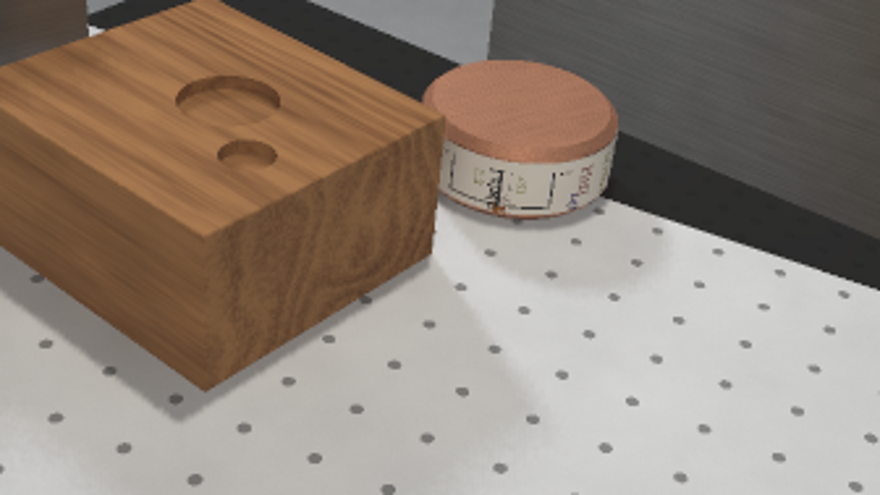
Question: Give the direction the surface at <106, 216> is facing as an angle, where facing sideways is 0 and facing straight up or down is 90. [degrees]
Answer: 0 deg

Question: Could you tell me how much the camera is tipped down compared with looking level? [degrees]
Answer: 35 deg

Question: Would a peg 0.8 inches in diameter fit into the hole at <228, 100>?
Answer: yes

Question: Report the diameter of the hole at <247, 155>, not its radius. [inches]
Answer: 0.8 inches

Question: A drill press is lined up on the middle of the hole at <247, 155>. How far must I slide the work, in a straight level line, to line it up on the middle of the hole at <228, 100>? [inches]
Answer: 1.5 inches

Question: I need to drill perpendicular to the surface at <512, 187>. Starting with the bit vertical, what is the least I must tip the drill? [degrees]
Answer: 90 deg

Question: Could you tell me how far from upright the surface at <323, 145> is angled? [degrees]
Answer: 90 deg

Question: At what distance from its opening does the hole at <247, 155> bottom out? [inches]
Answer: 0.2 inches

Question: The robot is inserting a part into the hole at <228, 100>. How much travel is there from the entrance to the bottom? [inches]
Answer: 0.2 inches

